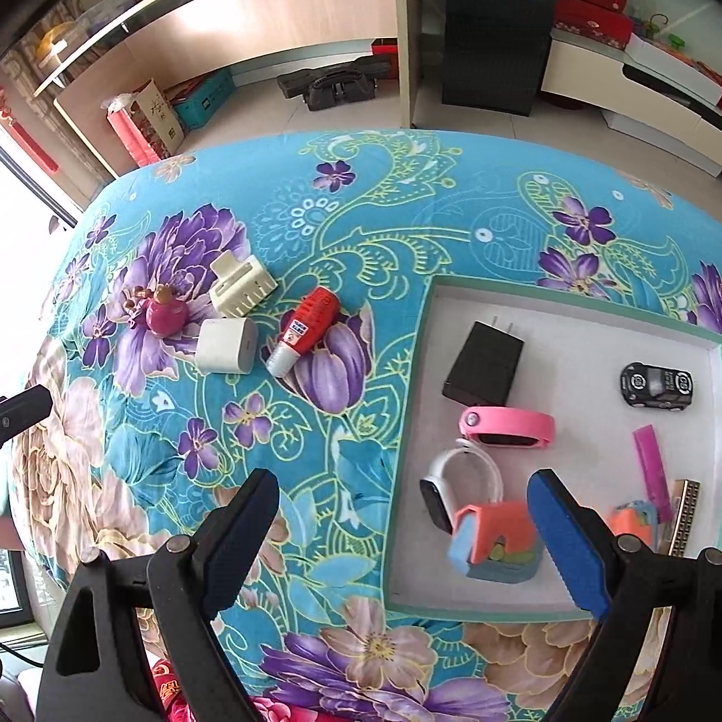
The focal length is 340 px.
| the pink doll toy @ (x=162, y=312) distance to camera | 24 centimeters |
| the white clip @ (x=243, y=284) to the black charger @ (x=486, y=365) straight line | 19 centimeters |
| the red glue bottle @ (x=307, y=329) real-world length | 7 centimeters |
| depth reading for the white charger @ (x=226, y=345) | 23 centimeters |
